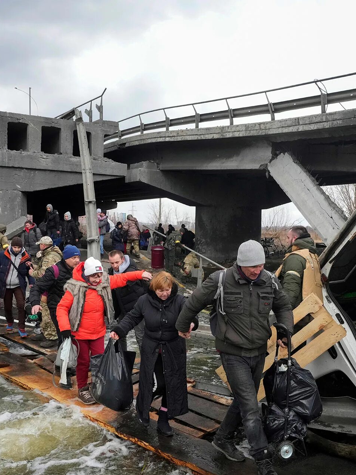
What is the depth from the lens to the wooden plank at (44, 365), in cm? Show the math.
Edges: (33, 359), (54, 371)
True size across the line of sight ≈ 32.9 cm
Apparent size = √((54 − 33)² + (371 − 359)²) = 24 px
Focal length ≈ 490 px
Depth = focal length × true size / apparent size = 490 × 32.9 / 24 = 671.7 cm
